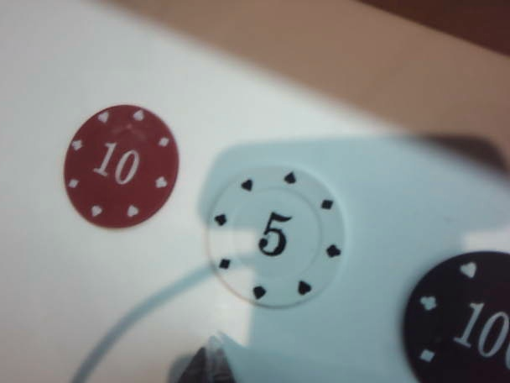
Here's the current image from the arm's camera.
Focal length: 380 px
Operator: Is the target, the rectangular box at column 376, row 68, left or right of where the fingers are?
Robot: right
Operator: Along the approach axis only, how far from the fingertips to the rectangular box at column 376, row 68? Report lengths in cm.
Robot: 4.8cm
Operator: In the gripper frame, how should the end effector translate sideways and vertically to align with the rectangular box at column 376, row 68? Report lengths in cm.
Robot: 4.4cm to the right / 5.7cm up
